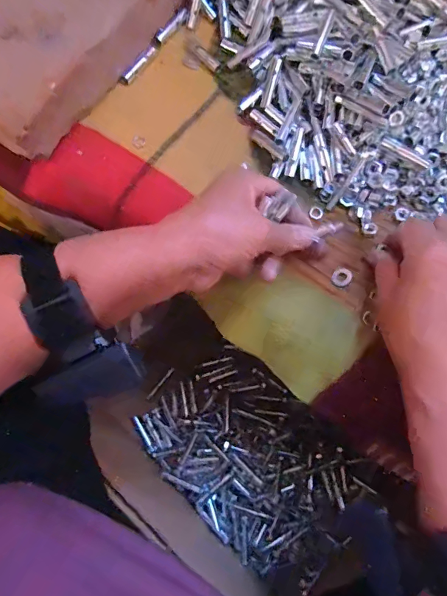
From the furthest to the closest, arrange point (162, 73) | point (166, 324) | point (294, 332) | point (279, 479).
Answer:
point (166, 324)
point (279, 479)
point (162, 73)
point (294, 332)

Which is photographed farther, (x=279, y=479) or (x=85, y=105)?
(x=279, y=479)

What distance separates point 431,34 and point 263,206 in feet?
0.796

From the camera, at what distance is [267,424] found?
562mm

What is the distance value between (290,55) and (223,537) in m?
0.546

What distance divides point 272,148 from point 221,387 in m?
0.334

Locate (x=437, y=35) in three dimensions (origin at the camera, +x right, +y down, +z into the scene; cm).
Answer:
(19.4, -23.8, 37.7)

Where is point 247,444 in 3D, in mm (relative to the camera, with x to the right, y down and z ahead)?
(32, 195, 554)

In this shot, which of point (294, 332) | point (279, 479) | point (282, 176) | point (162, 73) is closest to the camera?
point (294, 332)

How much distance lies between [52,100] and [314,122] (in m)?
0.236

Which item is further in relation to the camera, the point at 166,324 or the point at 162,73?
the point at 166,324

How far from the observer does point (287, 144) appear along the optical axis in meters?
0.382

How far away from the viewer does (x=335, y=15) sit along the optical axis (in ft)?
1.241

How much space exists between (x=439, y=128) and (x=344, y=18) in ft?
0.442

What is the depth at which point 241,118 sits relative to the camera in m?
0.400

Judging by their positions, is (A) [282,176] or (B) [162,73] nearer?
(A) [282,176]

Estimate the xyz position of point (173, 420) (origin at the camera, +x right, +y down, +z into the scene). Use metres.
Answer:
(-0.070, 0.170, 0.577)

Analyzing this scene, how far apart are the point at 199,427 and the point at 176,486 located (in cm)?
7.8

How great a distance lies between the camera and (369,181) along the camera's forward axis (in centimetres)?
36.8

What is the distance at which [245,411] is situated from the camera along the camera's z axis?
0.577 m

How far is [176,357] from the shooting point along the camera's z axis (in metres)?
0.590

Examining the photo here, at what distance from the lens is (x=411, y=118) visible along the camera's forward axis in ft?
1.172

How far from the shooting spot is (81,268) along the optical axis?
0.262 m
